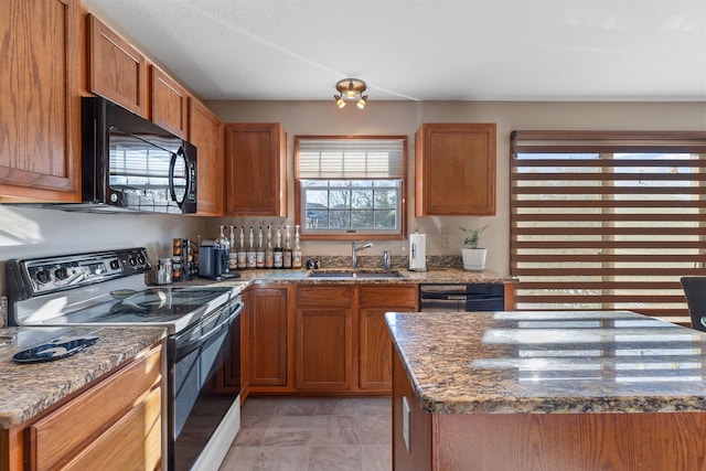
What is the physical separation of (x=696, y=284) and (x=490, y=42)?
174 centimetres

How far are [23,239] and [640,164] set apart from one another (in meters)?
4.33

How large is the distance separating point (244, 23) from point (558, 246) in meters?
3.01

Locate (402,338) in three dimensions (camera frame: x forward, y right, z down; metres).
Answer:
(1.19, 0.15, 0.32)

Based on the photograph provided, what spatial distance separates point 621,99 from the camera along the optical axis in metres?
3.34

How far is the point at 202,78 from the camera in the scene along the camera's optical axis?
9.52 ft

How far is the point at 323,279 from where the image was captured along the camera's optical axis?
8.86ft

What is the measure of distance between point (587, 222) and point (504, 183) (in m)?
0.80

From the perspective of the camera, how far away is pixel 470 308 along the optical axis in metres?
2.71

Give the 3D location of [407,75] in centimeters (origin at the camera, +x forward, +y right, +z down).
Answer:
(283, 41, -120)

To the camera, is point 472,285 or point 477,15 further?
point 472,285

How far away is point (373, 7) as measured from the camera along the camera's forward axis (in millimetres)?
1966

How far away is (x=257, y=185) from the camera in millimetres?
3035

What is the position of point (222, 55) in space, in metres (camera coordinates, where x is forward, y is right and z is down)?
(2.52, -0.87, -1.20)

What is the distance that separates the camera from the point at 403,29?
2180 mm

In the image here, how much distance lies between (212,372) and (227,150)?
1.82m

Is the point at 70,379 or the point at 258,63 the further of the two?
the point at 258,63

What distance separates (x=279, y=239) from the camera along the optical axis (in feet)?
11.0

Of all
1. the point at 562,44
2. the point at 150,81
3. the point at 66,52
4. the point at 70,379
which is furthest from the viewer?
the point at 562,44

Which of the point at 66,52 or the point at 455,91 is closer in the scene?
the point at 66,52

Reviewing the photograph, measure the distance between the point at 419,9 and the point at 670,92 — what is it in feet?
8.58

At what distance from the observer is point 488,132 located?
9.80 feet

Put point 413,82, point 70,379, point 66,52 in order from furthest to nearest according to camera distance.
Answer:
point 413,82
point 66,52
point 70,379
